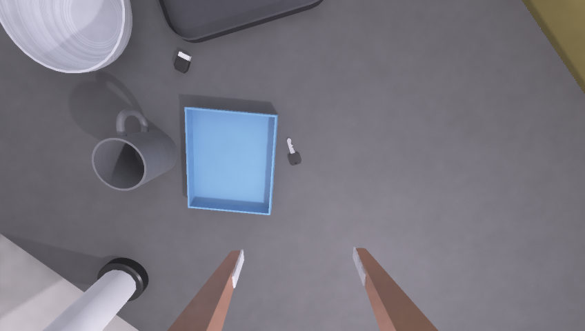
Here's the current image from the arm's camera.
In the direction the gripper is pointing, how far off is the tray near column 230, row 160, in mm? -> 278 millimeters
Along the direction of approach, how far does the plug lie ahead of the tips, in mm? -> 270 millimeters
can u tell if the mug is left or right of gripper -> Left
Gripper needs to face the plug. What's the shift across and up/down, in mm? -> Left: 172 millimeters and up: 142 millimeters
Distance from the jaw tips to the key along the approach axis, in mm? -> 275 millimeters
